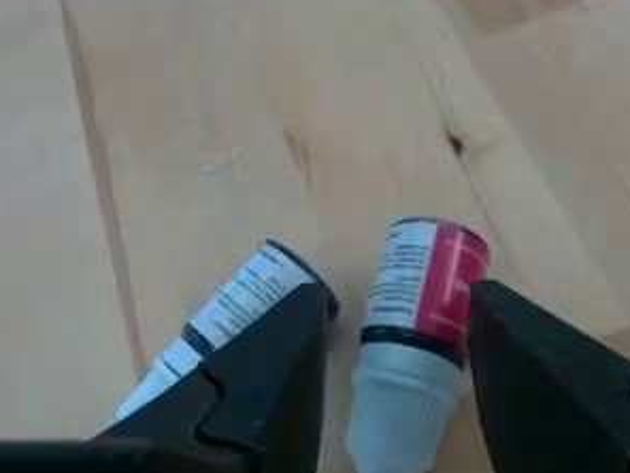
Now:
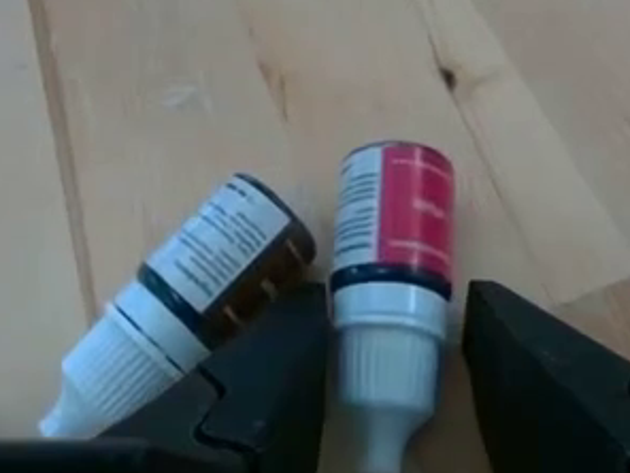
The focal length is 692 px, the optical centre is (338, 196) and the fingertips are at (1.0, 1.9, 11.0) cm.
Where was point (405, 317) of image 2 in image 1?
[426, 383]
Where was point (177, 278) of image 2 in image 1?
[217, 336]
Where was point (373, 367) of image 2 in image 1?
[395, 423]
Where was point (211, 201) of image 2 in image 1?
[246, 266]
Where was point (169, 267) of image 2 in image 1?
[209, 326]
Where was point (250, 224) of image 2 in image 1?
[279, 287]
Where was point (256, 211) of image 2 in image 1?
[285, 276]
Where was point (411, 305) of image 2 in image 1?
[432, 373]
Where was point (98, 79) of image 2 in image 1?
[140, 148]
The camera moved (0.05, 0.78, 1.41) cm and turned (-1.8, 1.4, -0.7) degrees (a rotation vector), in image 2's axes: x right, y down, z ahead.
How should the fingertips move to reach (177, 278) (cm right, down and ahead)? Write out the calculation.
Match in image 1: (217, 336)
Lens distortion: small
With the camera's turn undone = (217, 336) rotated by (1.8, -1.4, 0.7) degrees = (199, 313)
Shift in y = 313 − 278 = 35 px
Pixels from centre = 313 − 196 = 117 px
Depth = (focal length × move down − pixels from centre × move ahead) ÷ shift = (692 × 0.78 − 117 × 1.41) ÷ 35 = (539.76 − 164.97) ÷ 35 = 374.79 ÷ 35 = 10.7 cm
Right of the camera = (x − centre x) × depth ÷ focal length = (177 − 338) × 10.7 ÷ 692 = -2.5 cm
Down from the camera = (y − centre y) × depth ÷ focal length = (278 − 196) × 10.7 ÷ 692 = 1.3 cm
From the fingertips = (right, down, depth) − fingertips = (-2.5, 1.3, 10.7) − (1.0, 1.9, 11.0) = (-3.5, -0.6, -0.3) cm
Is that point where the fingertips would close? maybe
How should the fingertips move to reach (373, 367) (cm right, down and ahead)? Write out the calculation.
Match in image 1: (395, 423)
Lens distortion: small, but the parallax is too slight for a reliable depth
Estimated depth ≈ 9.3 cm
Right of the camera = (x − centre x) × depth ÷ focal length = (373 − 338) × 9.3 ÷ 692 = 0.5 cm
Down from the camera = (y − centre y) × depth ÷ focal length = (367 − 196) × 9.3 ÷ 692 = 2.3 cm
From the fingertips = (right, down, depth) − fingertips = (0.5, 2.3, 9.3) − (1.0, 1.9, 11.0) = (-0.5, 0.4, -1.7) cm
Is that point where the fingertips would close? yes
